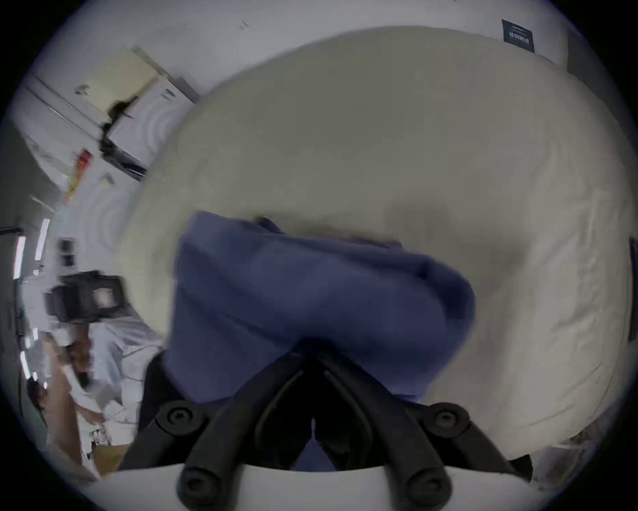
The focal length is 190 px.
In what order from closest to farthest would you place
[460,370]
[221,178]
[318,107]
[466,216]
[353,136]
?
1. [460,370]
2. [466,216]
3. [353,136]
4. [318,107]
5. [221,178]

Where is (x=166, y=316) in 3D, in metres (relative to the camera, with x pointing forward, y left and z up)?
(0.218, 0.226, -0.091)

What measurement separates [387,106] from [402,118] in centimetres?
3.2

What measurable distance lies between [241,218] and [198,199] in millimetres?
130

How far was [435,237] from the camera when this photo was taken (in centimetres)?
12.3

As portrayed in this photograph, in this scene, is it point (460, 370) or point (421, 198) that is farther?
point (421, 198)

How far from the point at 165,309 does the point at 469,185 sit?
39.6 centimetres

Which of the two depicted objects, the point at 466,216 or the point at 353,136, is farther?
the point at 353,136

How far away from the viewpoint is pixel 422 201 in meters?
0.13

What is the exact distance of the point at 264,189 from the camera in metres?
0.20

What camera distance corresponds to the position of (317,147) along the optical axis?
193mm

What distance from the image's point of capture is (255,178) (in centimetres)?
21.6

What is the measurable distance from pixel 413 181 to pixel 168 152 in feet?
2.64

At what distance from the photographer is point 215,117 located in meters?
0.39

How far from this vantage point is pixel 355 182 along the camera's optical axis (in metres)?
0.16

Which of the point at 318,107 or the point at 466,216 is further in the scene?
the point at 318,107

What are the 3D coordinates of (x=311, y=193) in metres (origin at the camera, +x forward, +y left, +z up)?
(0.176, 0.007, 0.059)

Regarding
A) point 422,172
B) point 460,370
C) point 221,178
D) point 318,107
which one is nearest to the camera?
point 460,370

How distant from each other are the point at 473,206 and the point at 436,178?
0.129 feet

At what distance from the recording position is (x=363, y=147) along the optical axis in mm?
171

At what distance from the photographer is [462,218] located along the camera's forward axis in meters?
0.12

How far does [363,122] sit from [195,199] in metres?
0.27

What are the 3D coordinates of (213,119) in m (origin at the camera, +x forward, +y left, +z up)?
(0.394, 0.291, 0.375)
